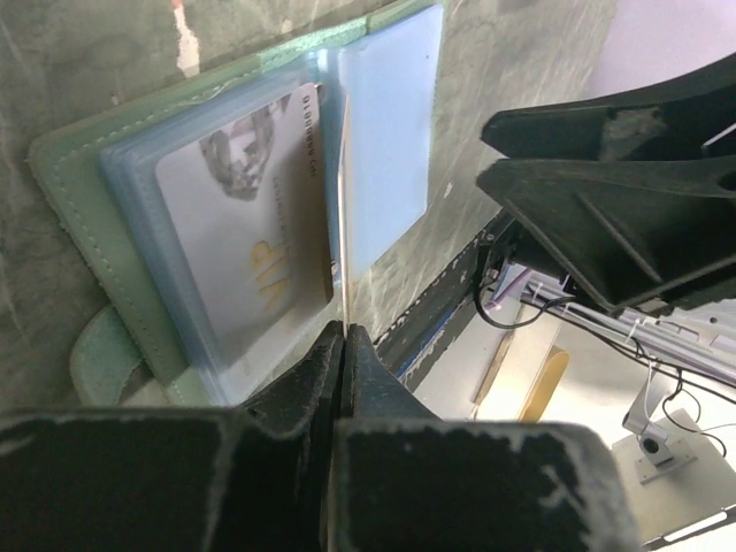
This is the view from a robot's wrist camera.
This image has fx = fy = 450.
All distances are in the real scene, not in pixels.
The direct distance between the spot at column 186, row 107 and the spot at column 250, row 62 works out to 2 cm.
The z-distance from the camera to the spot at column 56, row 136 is 8 cm.
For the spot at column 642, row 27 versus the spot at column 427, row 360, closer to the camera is the spot at column 427, row 360.
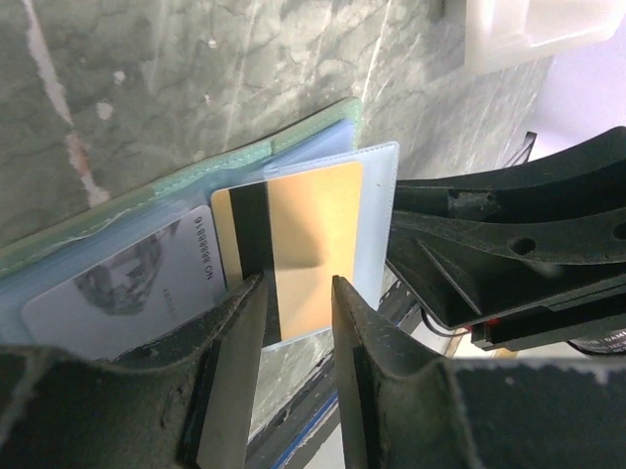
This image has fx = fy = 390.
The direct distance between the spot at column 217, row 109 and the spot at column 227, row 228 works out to 4 cm.
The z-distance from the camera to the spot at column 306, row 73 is 14 cm.
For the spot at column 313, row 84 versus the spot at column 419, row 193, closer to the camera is the spot at column 313, row 84.
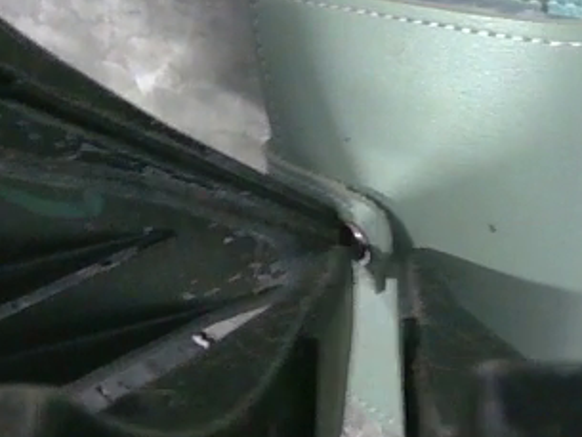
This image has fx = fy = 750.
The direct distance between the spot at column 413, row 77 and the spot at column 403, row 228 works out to 3 cm.
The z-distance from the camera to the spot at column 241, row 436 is 6 cm.
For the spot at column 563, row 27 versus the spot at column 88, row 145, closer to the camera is the spot at column 563, row 27.
